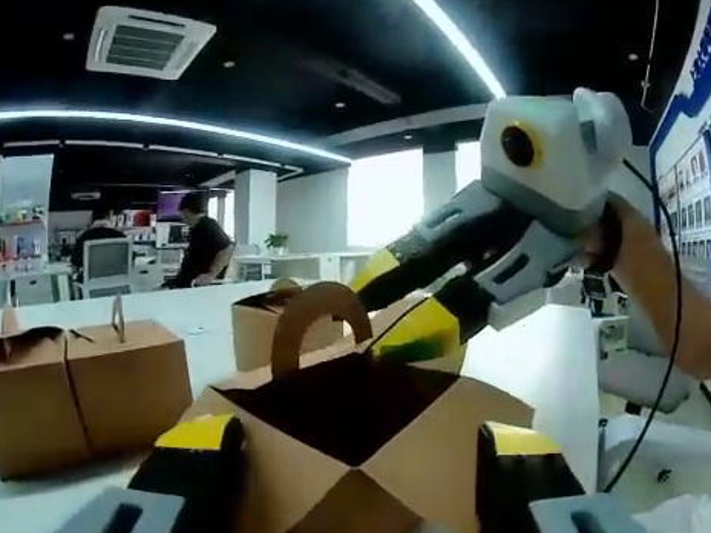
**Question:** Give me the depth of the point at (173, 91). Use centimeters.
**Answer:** Roughly 260.6 centimeters

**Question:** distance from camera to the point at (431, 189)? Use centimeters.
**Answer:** Roughly 449.7 centimeters

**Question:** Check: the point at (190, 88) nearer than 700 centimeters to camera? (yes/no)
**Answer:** Yes

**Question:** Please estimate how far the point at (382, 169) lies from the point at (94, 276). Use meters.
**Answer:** Roughly 4.190 meters

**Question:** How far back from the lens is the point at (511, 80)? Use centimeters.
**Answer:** Roughly 268.5 centimeters

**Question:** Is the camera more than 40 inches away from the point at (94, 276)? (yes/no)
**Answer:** Yes

